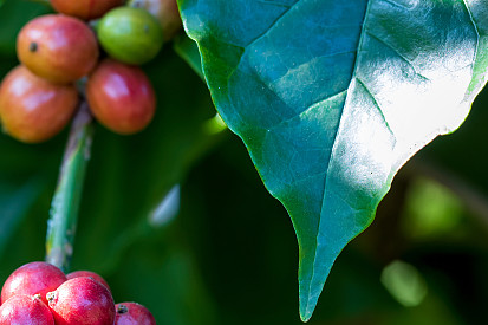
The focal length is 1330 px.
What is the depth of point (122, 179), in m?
0.315
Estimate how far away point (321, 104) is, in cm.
21.5
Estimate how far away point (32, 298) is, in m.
0.221
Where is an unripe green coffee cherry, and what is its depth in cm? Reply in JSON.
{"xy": [130, 34], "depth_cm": 25.5}
